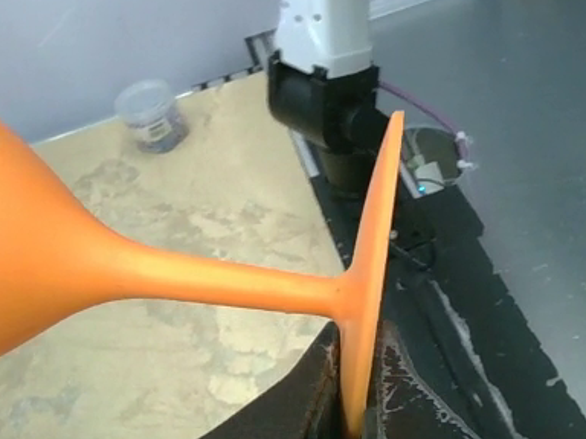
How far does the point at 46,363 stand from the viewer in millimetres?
584

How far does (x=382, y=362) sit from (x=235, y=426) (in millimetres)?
33

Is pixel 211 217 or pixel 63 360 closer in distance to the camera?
pixel 63 360

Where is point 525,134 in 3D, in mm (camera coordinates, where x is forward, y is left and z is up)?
(611, -226, 82)

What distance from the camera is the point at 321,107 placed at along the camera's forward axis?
0.499 meters

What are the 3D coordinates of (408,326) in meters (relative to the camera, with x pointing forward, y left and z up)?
(0.512, -0.092, -0.085)

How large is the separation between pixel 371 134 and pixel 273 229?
15.0 cm

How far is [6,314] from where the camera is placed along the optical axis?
128 millimetres

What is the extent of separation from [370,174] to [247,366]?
0.621ft

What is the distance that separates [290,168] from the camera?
66.9cm

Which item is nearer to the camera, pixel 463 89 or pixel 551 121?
pixel 551 121

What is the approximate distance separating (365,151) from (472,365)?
0.622ft

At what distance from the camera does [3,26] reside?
74.7cm

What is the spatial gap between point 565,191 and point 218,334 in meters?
0.324

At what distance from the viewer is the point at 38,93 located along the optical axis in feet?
2.651

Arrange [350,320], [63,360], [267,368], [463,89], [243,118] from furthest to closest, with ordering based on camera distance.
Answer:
[243,118], [463,89], [63,360], [267,368], [350,320]

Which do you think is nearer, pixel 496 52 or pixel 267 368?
pixel 267 368

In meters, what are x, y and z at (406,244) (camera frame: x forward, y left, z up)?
(0.554, -0.098, -0.022)

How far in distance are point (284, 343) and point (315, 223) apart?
12.7 centimetres

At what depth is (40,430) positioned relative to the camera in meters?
0.541

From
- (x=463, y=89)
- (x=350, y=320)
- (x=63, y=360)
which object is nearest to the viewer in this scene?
(x=350, y=320)

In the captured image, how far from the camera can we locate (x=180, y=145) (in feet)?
2.410

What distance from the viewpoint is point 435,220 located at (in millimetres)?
570
